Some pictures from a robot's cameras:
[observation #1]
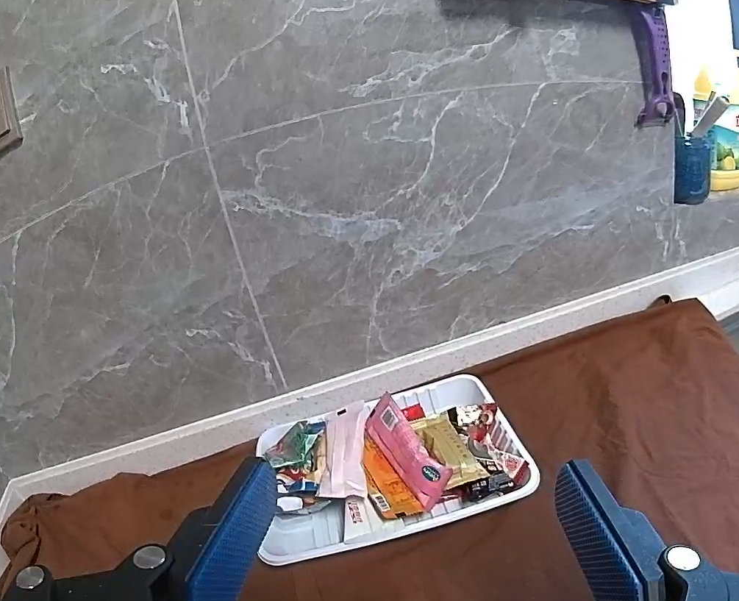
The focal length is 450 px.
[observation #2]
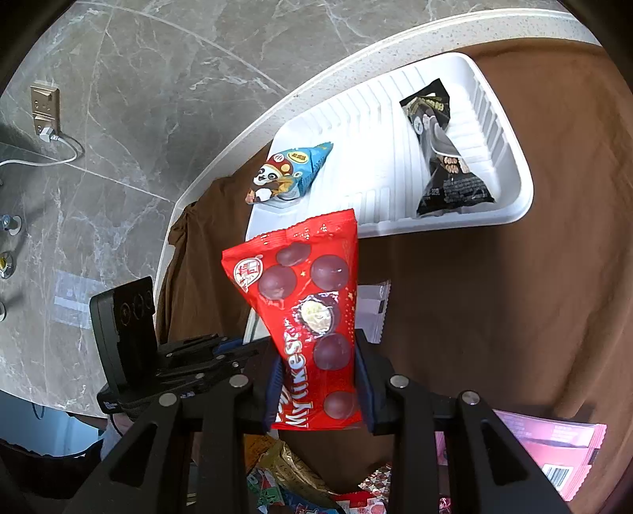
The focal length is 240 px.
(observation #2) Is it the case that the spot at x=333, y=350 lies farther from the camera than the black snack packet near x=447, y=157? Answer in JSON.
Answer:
{"estimate": false}
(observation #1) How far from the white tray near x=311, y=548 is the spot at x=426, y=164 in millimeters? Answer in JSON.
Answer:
{"estimate_mm": 398}
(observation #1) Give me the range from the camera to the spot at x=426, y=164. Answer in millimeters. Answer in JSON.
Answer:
{"estimate_mm": 469}
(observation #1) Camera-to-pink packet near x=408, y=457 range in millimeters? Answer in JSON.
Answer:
{"estimate_mm": 396}
